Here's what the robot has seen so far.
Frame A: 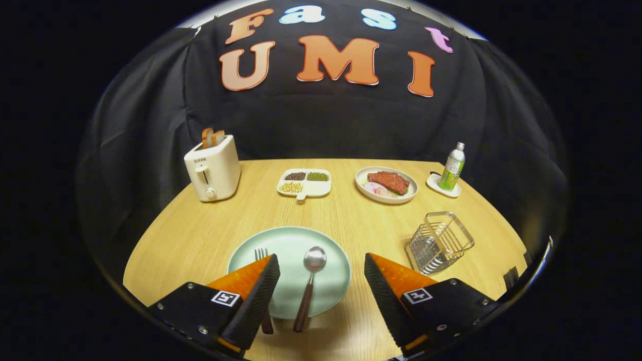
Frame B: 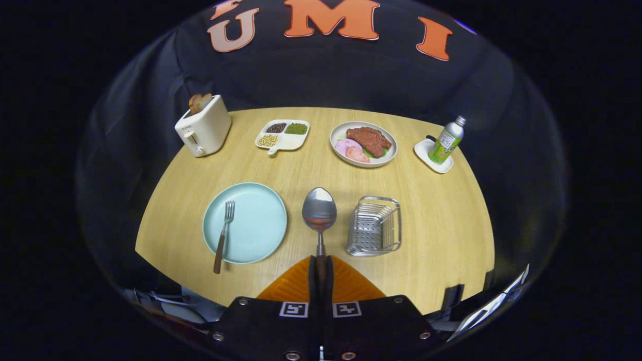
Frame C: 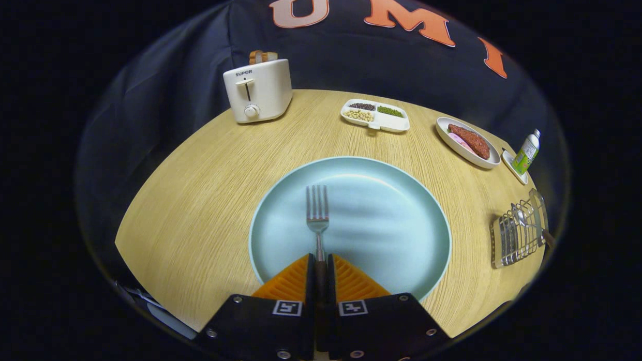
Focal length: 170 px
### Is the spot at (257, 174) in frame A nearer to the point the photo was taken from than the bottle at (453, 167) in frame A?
No

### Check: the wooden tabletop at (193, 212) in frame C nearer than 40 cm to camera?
Yes

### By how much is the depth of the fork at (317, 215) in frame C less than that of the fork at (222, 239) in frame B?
10.0 cm

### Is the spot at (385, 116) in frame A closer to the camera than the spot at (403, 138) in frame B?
No

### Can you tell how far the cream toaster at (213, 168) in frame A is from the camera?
Roughly 36.6 cm

